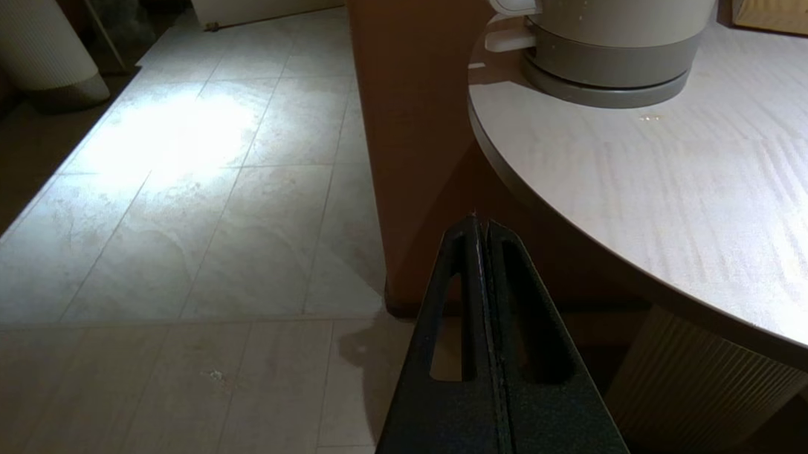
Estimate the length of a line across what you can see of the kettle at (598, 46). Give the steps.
Real size: about 15.6 cm
Endpoints: (486, 46), (697, 46)
Size in the image = 697 - 486 = 211 px
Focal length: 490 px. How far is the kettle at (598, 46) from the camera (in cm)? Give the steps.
Distance from the camera = focal length * real size / size in the image = 490 * 15.6 / 211 = 36.2 cm
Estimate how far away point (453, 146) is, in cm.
77.6
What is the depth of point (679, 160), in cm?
32.7
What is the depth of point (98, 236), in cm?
126.6
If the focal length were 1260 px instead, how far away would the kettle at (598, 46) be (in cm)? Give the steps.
Distance from the camera = focal length * real size / size in the image = 1260 * 15.6 / 211 = 93.2 cm
